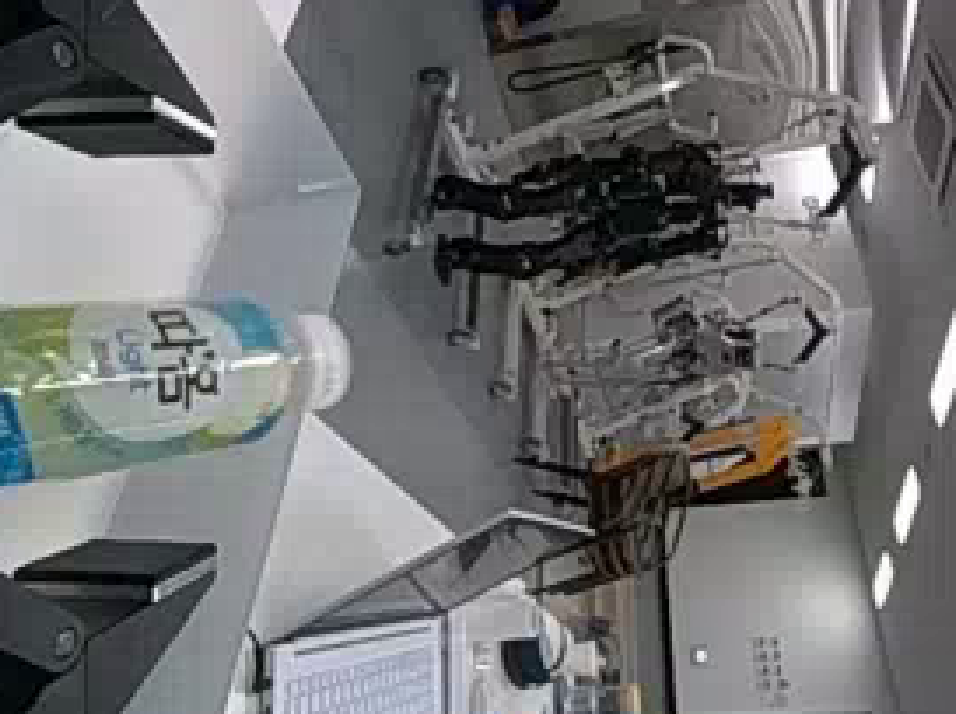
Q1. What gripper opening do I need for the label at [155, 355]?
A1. 4.3 cm.

